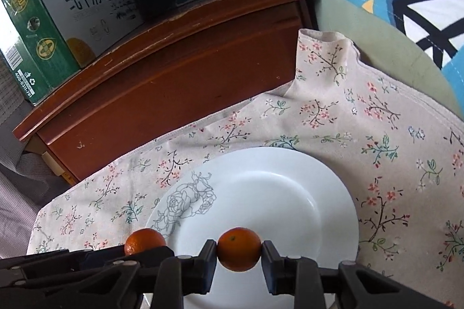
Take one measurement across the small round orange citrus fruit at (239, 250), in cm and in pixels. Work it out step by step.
Real size ≈ 2.5 cm
Edges: (239, 227), (239, 271)
Size in the image = 271 - 227 = 44 px
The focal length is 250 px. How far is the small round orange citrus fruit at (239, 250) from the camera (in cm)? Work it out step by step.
Distance = focal length · real size / size in the image = 250 · 2.5 / 44 = 14.2 cm
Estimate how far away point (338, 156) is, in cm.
24.3
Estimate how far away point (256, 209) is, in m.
0.238
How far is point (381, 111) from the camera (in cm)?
20.8
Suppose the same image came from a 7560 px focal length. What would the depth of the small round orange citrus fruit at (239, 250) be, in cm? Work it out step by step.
Distance = focal length · real size / size in the image = 7560 · 2.5 / 44 = 429.5 cm
